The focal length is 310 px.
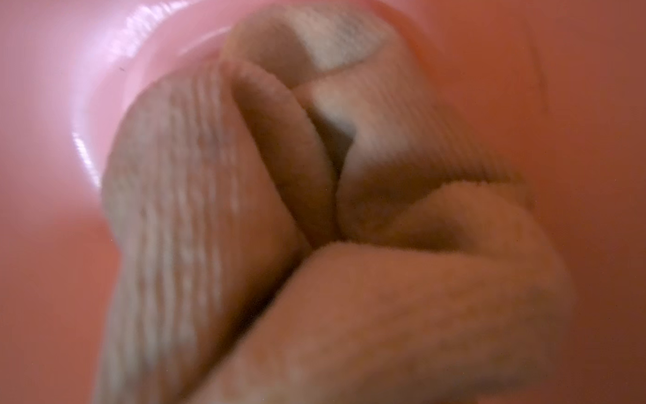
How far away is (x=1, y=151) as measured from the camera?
105 mm

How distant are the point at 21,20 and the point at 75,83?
20mm

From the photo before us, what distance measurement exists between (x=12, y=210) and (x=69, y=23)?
6.1 cm

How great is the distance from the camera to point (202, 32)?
0.311 ft

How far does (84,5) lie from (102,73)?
19mm

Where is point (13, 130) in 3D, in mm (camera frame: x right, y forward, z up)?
(-100, 104, 22)

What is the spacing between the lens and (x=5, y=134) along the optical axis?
0.340ft

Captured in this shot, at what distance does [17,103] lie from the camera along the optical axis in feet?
0.333

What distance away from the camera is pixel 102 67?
10.1 cm

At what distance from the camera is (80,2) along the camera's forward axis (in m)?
0.093

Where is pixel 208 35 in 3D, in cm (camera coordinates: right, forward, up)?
(-3.6, 9.5, 4.9)

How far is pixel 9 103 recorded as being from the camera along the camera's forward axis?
0.101 metres

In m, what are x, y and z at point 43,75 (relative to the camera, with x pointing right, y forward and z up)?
(-0.089, 0.100, 0.038)

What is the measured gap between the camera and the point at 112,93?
10.5 cm

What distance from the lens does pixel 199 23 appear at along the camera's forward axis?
0.095m
